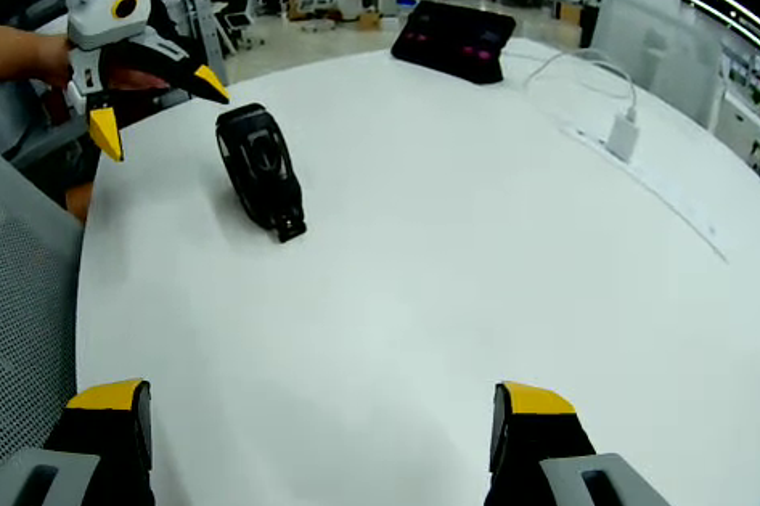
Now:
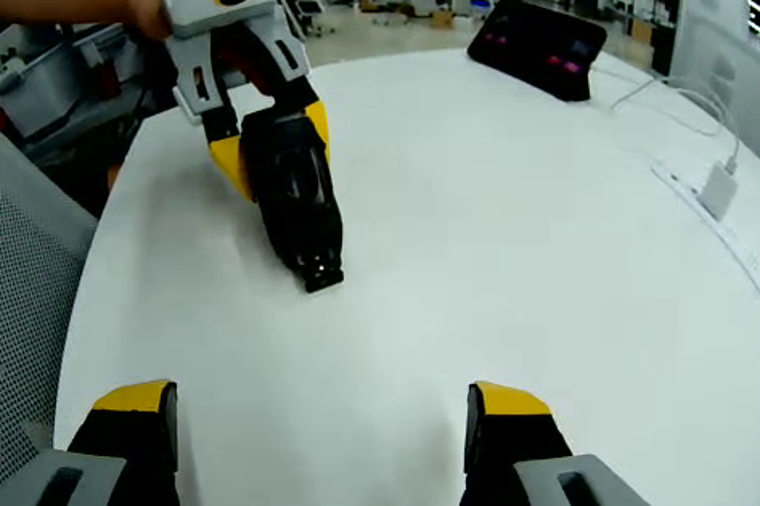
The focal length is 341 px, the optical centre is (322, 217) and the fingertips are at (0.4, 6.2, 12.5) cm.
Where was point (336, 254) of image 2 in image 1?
[299, 211]
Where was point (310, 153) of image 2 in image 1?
[274, 136]
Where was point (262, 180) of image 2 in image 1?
[239, 161]
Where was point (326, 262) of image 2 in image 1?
[292, 218]
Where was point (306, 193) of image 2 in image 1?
[273, 166]
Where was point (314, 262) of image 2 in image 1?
[282, 220]
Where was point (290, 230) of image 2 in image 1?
[263, 195]
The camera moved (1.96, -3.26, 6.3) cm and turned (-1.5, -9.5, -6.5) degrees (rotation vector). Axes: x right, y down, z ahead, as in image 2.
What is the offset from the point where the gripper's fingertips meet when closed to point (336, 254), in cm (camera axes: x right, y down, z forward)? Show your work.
Match in image 1: (299, 211)
Lens distortion: small
With the camera's turn undone = (299, 211) rotated by (1.5, 9.5, 6.5) degrees = (357, 203)
Parallax in y = 203 - 254 = -51 px
Pixels from centre = 203 - 217 = -14 px
Depth = (focal length * move down - pixels from centre * move ahead) / parallax = (341 * (-3.26) - (-14) * 6.3) / (-51) = (-1111.66 - (-88.2)) / (-51) = -1023.46 / (-51) = 20.1 cm
Right of the camera = (x - centre x) * depth / focal length = (336 - 322) * 20.1 / 341 = 0.8 cm
Down from the camera = (y - centre y) * depth / focal length = (254 - 217) * 20.1 / 341 = 2.2 cm
From the fingertips = (right, down, depth) - fingertips = (0.8, 2.2, 20.1) - (0.4, 6.2, 12.5) = (0.4, -4.0, 7.6) cm
Would the fingertips close on that exact spot? no
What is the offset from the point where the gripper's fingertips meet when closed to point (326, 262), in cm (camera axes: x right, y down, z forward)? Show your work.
Match in image 1: (292, 218)
Lens distortion: small
With the camera's turn undone = (292, 218) rotated by (1.5, 9.5, 6.5) degrees = (349, 209)
Parallax in y = 209 - 262 = -53 px
Pixels from centre = 209 - 217 = -8 px
Depth = (focal length * move down - pixels from centre * move ahead) / parallax = (341 * (-3.26) - (-8) * 6.3) / (-53) = (-1111.66 - (-50.4)) / (-53) = -1061.26 / (-53) = 20.0 cm
Right of the camera = (x - centre x) * depth / focal length = (326 - 322) * 20.0 / 341 = 0.2 cm
Down from the camera = (y - centre y) * depth / focal length = (262 - 217) * 20.0 / 341 = 2.6 cm
From the fingertips = (right, down, depth) - fingertips = (0.2, 2.6, 20.0) - (0.4, 6.2, 12.5) = (-0.2, -3.6, 7.5) cm
Would the fingertips close on that exact spot? no
